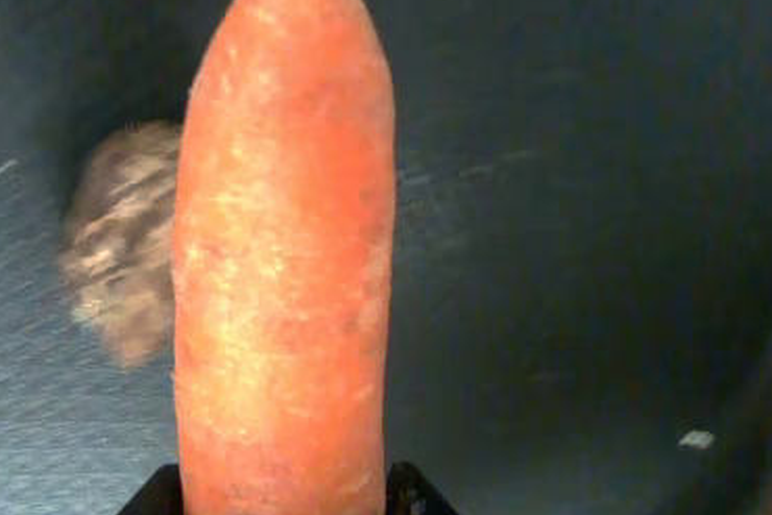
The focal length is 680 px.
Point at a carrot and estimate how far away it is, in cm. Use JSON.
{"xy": [284, 182], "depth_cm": 7.1}
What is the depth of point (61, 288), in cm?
14.4
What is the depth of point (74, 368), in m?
0.151
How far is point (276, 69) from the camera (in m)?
0.071
